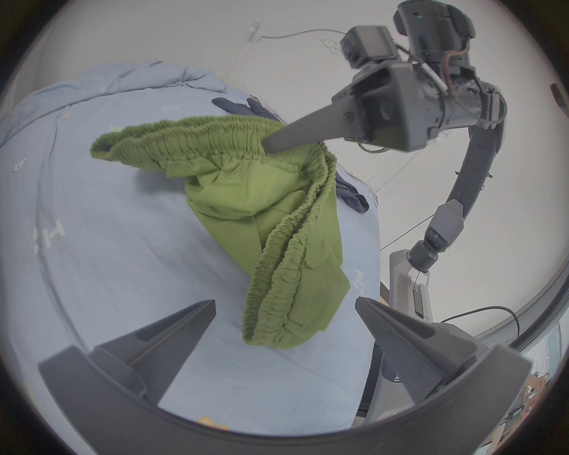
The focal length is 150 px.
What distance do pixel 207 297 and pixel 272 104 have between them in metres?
1.08

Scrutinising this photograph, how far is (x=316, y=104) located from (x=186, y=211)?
0.89 metres

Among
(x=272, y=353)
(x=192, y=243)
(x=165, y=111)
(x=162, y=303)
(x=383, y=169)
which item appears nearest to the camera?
(x=162, y=303)

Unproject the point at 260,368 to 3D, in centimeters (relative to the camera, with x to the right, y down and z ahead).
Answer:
(-2.4, 13.1, 11.0)

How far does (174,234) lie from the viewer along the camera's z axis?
0.15m

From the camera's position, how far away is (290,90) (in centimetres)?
71.7

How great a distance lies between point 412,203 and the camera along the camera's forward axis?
69.1 centimetres

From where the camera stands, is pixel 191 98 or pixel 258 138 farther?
pixel 191 98

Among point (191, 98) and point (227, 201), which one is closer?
point (227, 201)

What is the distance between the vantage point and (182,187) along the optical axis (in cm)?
19.0

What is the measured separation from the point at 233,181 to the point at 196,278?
10.1cm

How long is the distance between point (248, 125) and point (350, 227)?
1.221ft

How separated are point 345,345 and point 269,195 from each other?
0.706 feet

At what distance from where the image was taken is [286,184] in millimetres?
123

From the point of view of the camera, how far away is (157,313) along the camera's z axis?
0.10 m

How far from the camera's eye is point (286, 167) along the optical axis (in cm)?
11.8

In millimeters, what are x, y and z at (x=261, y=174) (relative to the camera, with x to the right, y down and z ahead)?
(-19, -42, 116)

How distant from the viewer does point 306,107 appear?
72.9 centimetres

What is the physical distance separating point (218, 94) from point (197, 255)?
0.88m

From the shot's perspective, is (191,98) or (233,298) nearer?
(233,298)

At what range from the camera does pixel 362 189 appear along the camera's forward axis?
0.72 meters

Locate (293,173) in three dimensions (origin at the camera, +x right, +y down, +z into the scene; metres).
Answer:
(0.007, -0.045, 0.122)

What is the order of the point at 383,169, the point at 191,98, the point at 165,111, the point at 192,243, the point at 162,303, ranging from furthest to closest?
the point at 383,169 → the point at 191,98 → the point at 165,111 → the point at 192,243 → the point at 162,303
